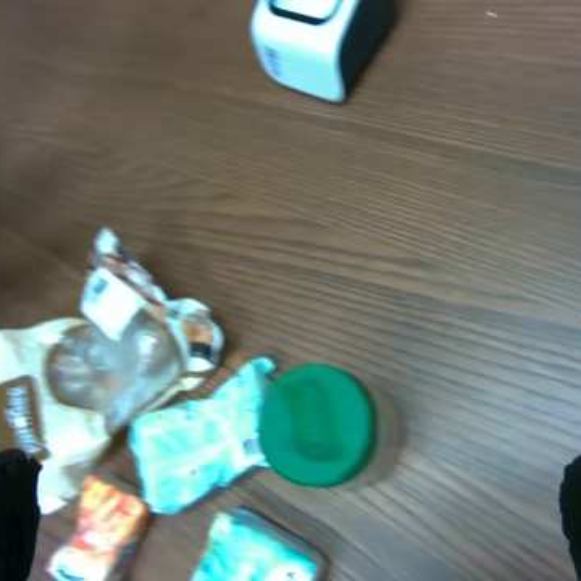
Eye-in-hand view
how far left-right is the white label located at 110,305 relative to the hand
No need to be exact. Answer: left: 16 centimetres
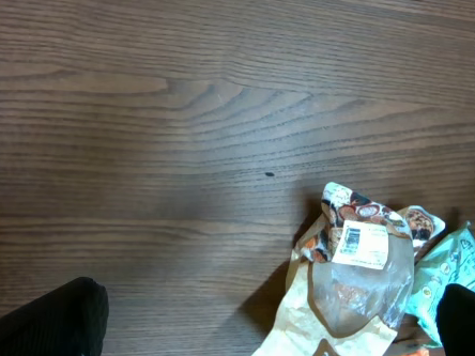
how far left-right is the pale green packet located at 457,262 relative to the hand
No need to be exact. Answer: right: 19 centimetres
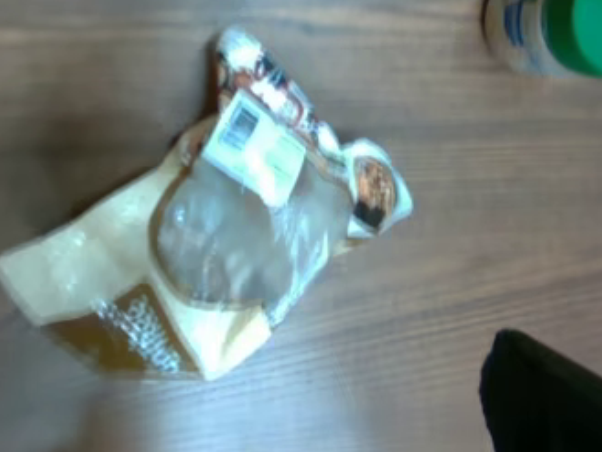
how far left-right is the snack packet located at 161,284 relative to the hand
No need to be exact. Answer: left: 3 centimetres
